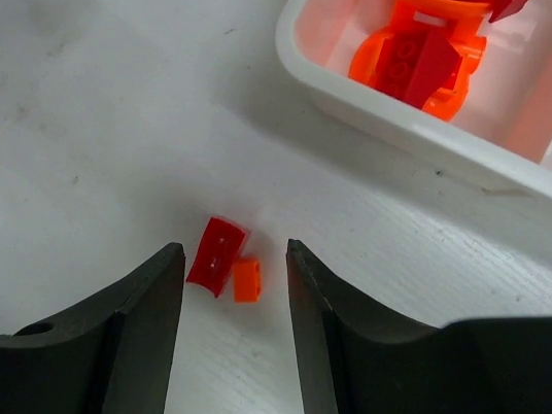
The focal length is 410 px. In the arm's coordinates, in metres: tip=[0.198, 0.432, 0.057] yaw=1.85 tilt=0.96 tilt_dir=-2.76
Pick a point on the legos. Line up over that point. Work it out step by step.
Legos: pixel (216, 254)
Spot straight below the gripper: (242, 248)
Offset right in the image ≈ -0.011 m
Offset up in the image ≈ -0.002 m
Image right, in the arm's axes = (cos(yaw), sin(yaw)) = (cos(1.85), sin(1.85)) = (-0.276, 0.961)
Image up, in the arm's axes = (-sin(yaw), cos(yaw)) = (-0.961, -0.276)
Move = offset right * image right + offset up * image up = -0.011 * (-0.276, 0.961) + (-0.002) * (-0.961, -0.276) = (0.005, -0.010) m
New position = tip + move = (0.198, 0.432) + (0.005, -0.010) = (0.203, 0.422) m
Length of the move = sqrt(0.005^2 + (-0.010)^2) = 0.011 m
Lined up already (within 0.02 m)? 0.011 < 0.02, so yes
